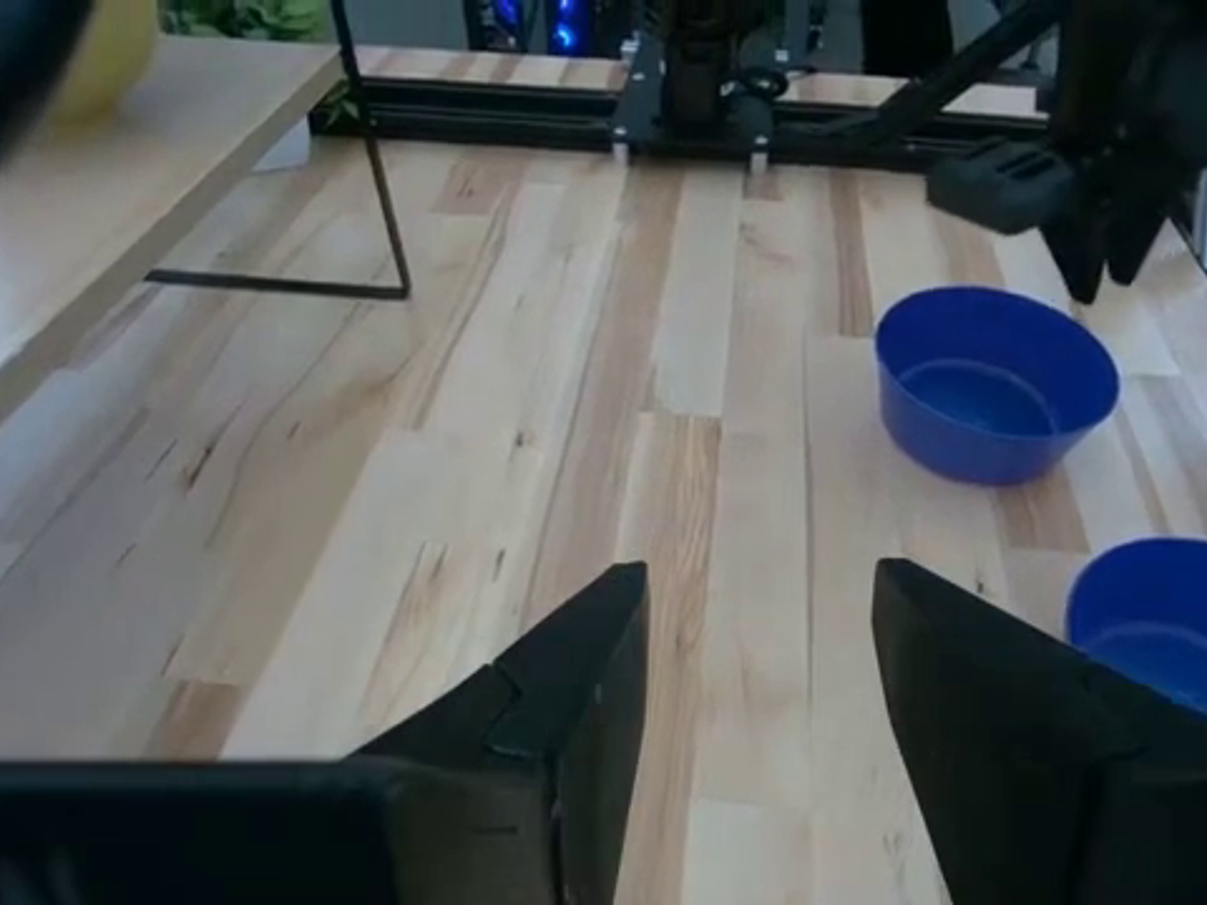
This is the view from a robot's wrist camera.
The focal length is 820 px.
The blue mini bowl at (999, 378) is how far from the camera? Depth: 47.1 centimetres.
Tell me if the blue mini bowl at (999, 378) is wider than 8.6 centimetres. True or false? true
